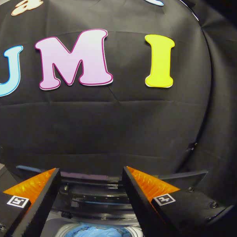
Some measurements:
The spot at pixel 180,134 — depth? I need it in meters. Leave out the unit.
0.778

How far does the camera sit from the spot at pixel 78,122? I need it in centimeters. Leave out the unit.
64.0

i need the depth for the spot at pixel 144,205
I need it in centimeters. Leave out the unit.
7.2

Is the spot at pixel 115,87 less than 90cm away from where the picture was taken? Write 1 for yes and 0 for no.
1

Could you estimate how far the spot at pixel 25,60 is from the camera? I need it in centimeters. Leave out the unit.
46.6

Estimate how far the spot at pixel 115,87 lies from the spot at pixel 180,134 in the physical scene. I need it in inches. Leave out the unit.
21.5

